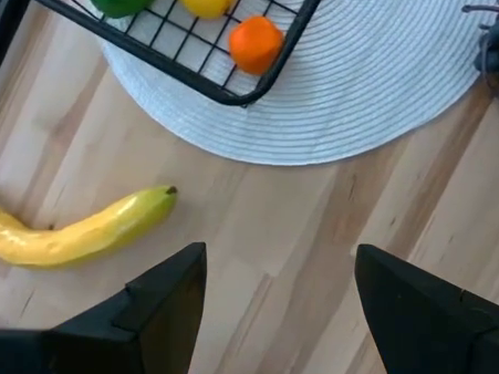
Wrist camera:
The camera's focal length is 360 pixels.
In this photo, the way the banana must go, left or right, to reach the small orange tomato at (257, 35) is right.
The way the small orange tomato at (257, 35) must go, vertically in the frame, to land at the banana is down.
